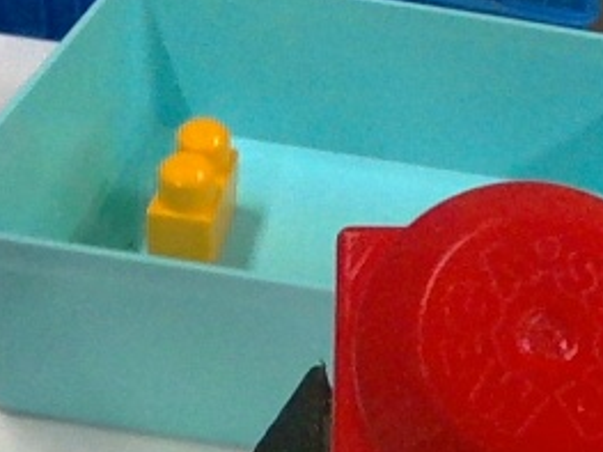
Which of the spot at x=232, y=86 and the spot at x=491, y=228 is the camera farther from? Reply in plain English.
=> When the spot at x=232, y=86 and the spot at x=491, y=228 are compared by camera distance, the farther is the spot at x=232, y=86.
How much farther into the scene does the spot at x=276, y=143 lie than the spot at x=3, y=164 in millimeters? Reply in plain English.
=> The spot at x=276, y=143 is more remote from the camera than the spot at x=3, y=164 by 177mm.
Depth reading at the spot at x=565, y=345 in millimeters? Reply in plain English.
=> The spot at x=565, y=345 lies at roughly 71mm from the camera.
What's the 3D distance the spot at x=3, y=164 to the spot at x=232, y=86 in millimeters? Reply in plain English.
=> The direct distance between the spot at x=3, y=164 and the spot at x=232, y=86 works out to 185mm.
